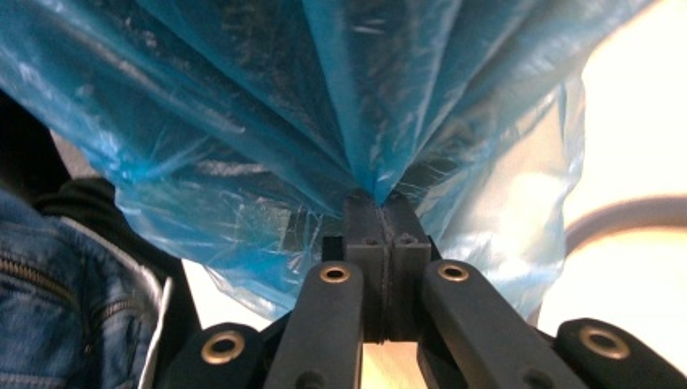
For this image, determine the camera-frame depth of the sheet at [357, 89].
11.7 cm.
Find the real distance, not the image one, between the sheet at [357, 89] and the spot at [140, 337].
24.4 cm.
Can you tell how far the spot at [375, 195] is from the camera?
11.1 cm.
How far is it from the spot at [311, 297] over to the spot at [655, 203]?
26.3 cm.
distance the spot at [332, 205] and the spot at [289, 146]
2.7 cm.
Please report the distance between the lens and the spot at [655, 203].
22.5 cm.
